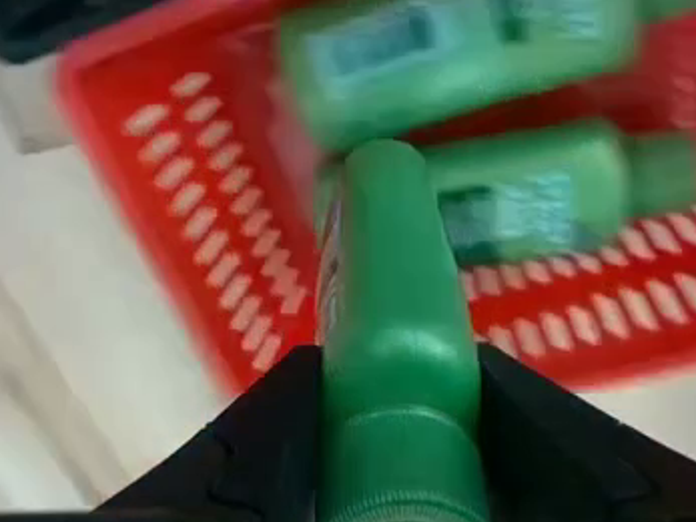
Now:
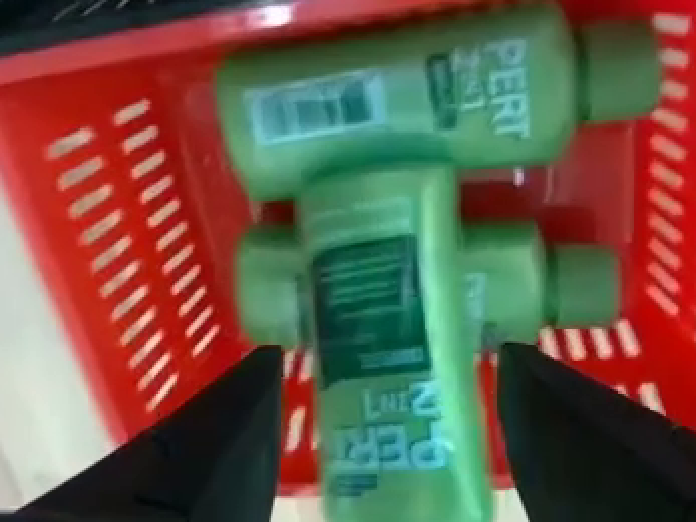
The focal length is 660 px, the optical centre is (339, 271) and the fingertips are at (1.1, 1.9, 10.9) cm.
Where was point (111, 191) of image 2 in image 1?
[186, 162]
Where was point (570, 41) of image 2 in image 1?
out of view
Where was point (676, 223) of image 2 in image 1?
out of view
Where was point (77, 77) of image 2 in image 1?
[141, 52]
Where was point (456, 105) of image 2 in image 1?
[517, 17]
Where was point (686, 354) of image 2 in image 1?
out of view
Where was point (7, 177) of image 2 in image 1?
[97, 157]
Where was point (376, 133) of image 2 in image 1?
[442, 57]
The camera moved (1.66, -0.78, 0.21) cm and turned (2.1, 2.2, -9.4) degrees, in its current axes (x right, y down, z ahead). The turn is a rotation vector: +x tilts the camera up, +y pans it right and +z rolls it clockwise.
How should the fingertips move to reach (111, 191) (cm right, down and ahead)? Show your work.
Match in image 1: (186, 162)
Lens distortion: small
With the camera's turn undone = (186, 162) rotated by (-2.1, -2.2, 9.4) degrees = (178, 160)
Disparity in x = 178 - 111 = 67 px
Pixels from centre = 178 - 339 = -161 px
Depth = (focal length * move right - pixels from centre * move ahead) / disparity = (660 * 1.66 - (-161) * 0.21) / 67 = (1095.6 - (-33.81)) / 67 = 1129.41 / 67 = 16.9 cm
Right of the camera = (x - centre x) * depth / focal length = (111 - 339) * 16.9 / 660 = -5.8 cm
Down from the camera = (y - centre y) * depth / focal length = (191 - 271) * 16.9 / 660 = -2.0 cm
Offset = (right, down, depth) - fingertips = (-5.8, -2.0, 16.9) - (1.1, 1.9, 10.9) = (-6.9, -3.9, 6.0) cm
Between the fingers? no
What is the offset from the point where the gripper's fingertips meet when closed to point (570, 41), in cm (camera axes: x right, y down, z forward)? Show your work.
Match in image 1: out of view, so can't triangulate
Estimated depth ~ 14.1 cm
Right of the camera = (x - centre x) * depth / focal length = (570 - 339) * 14.1 / 660 = 4.9 cm
Down from the camera = (y - centre y) * depth / focal length = (41 - 271) * 14.1 / 660 = -4.9 cm
Offset = (right, down, depth) - fingertips = (4.9, -4.9, 14.1) - (1.1, 1.9, 10.9) = (3.8, -6.8, 3.2) cm
Between the fingers? no
